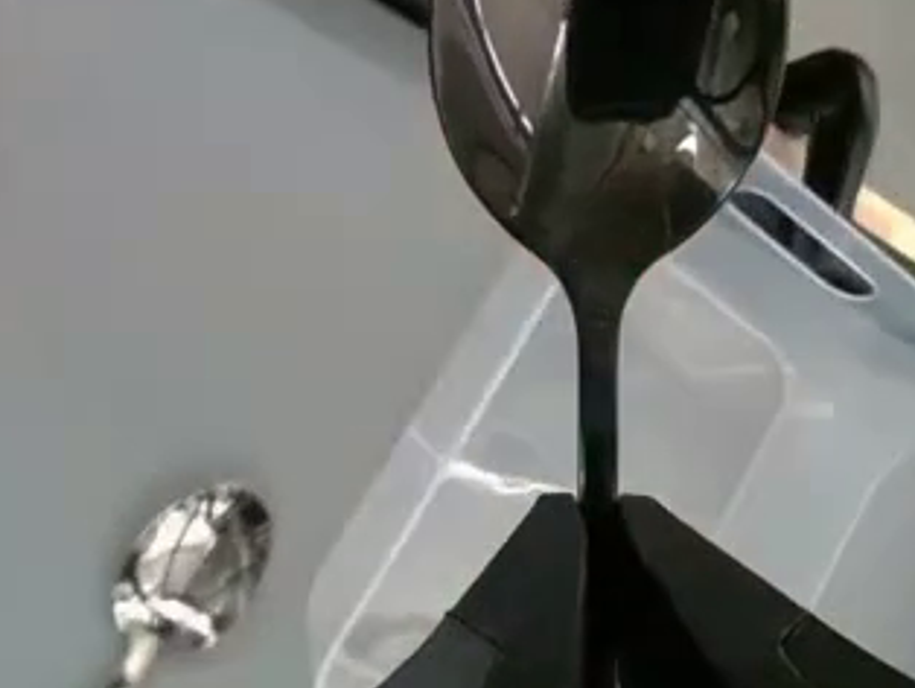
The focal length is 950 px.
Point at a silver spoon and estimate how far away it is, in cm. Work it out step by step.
Position in the image: (185, 593)
Edges: (112, 593), (216, 638)
Apparent span = √((216 − 112)² + (638 − 593)²) = 113 px
Real span ≈ 3.4 cm
Distance from the camera = focal length × real span ÷ apparent span = 950 × 3.4 ÷ 113 = 28.6 cm
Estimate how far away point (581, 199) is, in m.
0.107
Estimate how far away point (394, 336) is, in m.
0.317
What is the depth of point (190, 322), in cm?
29.6
